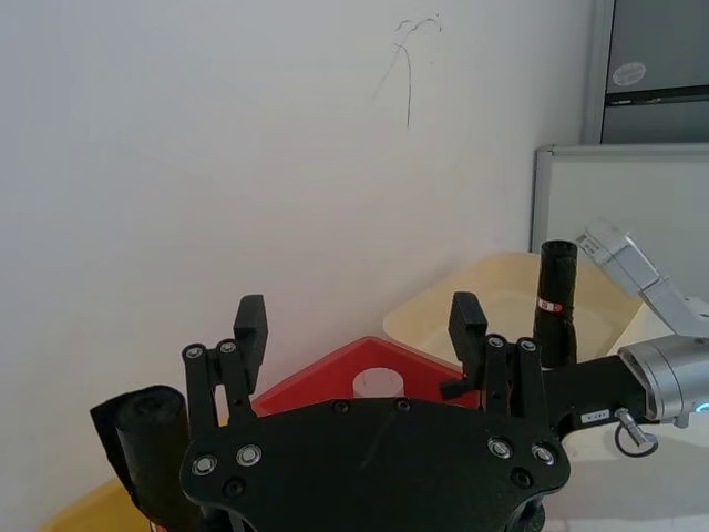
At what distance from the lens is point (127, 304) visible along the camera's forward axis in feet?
1.28

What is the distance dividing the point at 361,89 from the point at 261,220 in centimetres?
21.6

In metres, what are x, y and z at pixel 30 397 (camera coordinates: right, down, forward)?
(-0.255, 0.102, 0.341)

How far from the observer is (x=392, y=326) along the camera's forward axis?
2.067 ft

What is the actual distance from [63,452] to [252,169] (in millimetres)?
310

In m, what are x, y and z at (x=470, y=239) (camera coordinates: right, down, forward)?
(0.223, -0.053, 0.831)

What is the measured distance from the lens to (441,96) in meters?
0.67

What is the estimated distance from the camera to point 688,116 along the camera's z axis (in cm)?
104.6

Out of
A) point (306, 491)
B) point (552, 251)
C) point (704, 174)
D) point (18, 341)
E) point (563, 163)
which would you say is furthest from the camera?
point (563, 163)

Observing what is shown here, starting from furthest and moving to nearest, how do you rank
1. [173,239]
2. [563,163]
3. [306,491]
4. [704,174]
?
[563,163] → [704,174] → [173,239] → [306,491]

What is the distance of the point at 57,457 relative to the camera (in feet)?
1.18

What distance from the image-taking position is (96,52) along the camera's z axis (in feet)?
1.10

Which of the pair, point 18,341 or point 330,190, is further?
point 330,190

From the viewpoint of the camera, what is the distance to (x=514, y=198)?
92.9 cm

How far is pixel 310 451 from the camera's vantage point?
0.364 feet

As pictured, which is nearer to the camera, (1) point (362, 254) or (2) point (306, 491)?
(2) point (306, 491)

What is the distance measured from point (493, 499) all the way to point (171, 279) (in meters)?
0.38

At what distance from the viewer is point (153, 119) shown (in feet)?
1.24

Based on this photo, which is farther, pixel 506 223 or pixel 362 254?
pixel 506 223

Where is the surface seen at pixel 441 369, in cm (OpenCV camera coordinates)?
(10.0, 11.5, 49.5)

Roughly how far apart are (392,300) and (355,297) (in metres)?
0.09

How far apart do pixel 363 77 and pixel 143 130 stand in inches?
11.37

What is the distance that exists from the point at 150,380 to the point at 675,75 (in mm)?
1290
